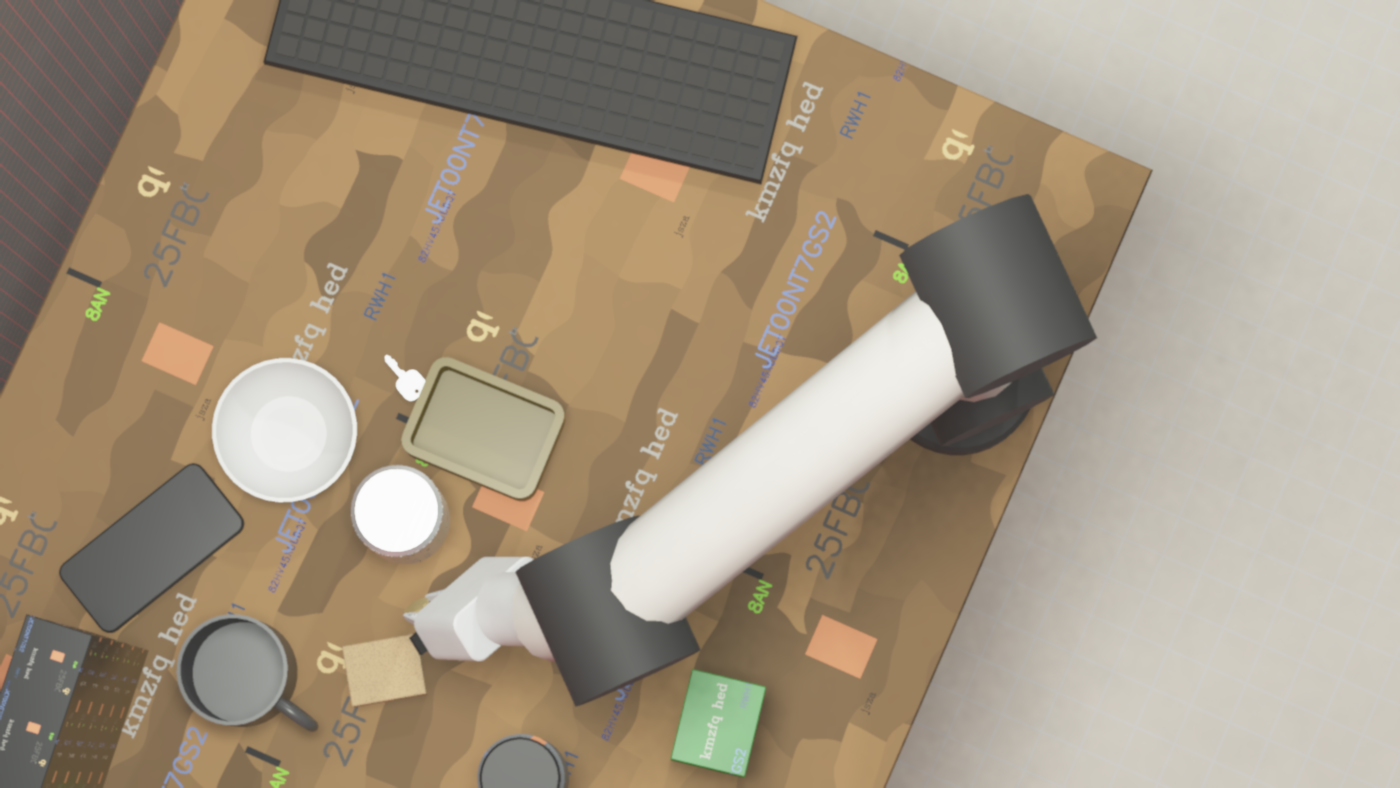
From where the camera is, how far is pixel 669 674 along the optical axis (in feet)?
9.990

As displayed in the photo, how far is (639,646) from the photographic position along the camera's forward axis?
263.2 cm

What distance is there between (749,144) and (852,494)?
30.7cm

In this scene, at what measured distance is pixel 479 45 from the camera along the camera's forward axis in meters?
3.084

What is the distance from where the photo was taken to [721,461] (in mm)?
2601

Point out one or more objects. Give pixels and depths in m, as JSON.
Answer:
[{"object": "bowl", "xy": [284, 430], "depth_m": 3.061}, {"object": "box", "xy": [718, 723], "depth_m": 2.916}]

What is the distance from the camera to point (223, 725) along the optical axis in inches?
119.59

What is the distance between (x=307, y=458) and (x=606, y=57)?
421mm

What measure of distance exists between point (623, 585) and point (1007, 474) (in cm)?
54.0

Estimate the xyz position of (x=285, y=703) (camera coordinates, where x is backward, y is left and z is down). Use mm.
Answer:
(-2968, 337, 252)

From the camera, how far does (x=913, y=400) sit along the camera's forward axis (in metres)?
2.525

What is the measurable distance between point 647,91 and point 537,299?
19.9 cm

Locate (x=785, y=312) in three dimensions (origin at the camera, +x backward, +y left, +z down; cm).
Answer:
(-307.9, -7.2, -6.9)

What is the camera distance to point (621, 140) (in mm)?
3079

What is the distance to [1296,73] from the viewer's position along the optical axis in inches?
154.01

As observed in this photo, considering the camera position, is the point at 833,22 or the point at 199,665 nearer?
the point at 199,665

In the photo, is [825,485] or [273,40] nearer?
[825,485]

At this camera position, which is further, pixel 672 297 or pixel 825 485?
pixel 672 297
